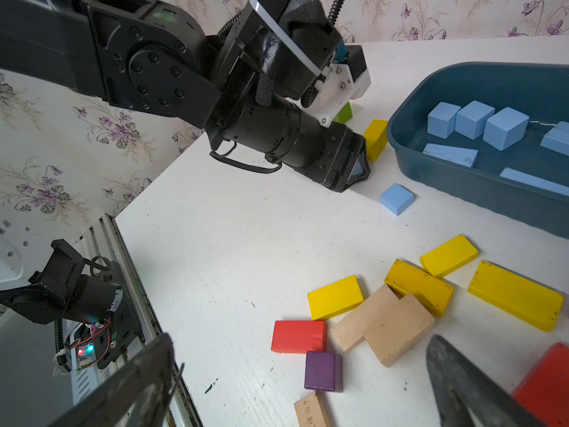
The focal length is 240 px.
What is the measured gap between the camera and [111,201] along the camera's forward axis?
2.208ft

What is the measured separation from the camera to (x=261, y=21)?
176 millimetres

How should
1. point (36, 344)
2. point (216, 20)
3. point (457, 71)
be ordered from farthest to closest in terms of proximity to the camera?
point (216, 20) → point (36, 344) → point (457, 71)

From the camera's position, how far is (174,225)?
1.656 ft

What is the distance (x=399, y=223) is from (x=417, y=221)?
0.069ft

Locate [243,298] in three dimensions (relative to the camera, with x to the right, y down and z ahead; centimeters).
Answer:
(-5.5, 10.9, 33.9)

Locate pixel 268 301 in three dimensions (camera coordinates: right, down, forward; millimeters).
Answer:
(-19, 108, 317)

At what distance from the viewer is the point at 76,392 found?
1.240 ft

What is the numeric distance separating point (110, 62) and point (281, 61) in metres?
0.119

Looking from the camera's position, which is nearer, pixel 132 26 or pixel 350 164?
pixel 132 26

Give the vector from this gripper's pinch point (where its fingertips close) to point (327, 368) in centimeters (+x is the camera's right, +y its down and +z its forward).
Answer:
(3.4, 8.5, 12.7)

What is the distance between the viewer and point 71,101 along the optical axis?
0.559 meters

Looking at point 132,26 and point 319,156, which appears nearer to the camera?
point 132,26

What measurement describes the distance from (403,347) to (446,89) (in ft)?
1.108

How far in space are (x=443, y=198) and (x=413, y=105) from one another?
0.129 m

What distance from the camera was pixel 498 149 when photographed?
286mm

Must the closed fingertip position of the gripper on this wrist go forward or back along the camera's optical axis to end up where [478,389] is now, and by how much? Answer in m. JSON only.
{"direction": "back", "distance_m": 0.032}

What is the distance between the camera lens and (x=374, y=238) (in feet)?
0.982

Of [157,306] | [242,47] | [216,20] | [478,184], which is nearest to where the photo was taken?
[242,47]

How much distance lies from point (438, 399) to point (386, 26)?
2.305 feet

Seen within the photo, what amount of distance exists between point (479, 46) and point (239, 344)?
0.605m

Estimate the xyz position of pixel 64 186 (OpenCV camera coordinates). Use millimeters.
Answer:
(-515, -59, 603)

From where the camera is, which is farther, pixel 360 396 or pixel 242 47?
pixel 360 396

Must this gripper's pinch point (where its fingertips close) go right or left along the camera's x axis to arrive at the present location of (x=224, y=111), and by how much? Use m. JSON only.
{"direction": "left", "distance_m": 0.057}

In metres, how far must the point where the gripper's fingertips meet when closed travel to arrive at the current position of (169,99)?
0.186

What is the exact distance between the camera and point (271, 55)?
0.618 feet

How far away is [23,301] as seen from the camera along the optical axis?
0.329 metres
